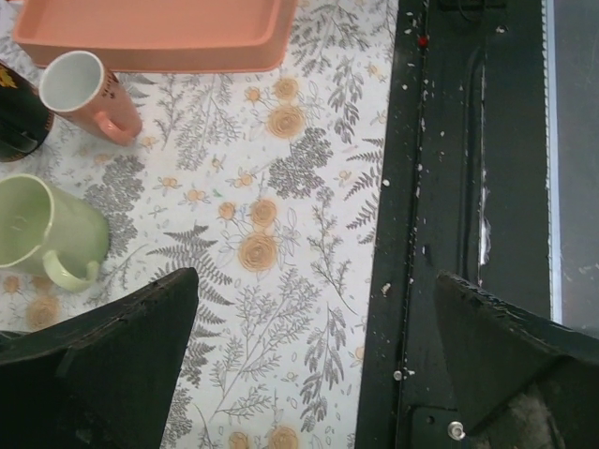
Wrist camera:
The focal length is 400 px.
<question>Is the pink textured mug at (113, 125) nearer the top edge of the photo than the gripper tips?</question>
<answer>Yes.</answer>
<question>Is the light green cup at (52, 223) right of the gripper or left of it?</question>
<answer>Confirmed: left.</answer>
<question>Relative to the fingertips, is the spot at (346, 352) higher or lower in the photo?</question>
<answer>The spot at (346, 352) is lower in the photo.</answer>
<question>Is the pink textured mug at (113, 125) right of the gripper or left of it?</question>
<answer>Confirmed: left.</answer>
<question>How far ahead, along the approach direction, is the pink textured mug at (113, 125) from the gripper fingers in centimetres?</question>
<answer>25.1 centimeters in the pointing direction.</answer>
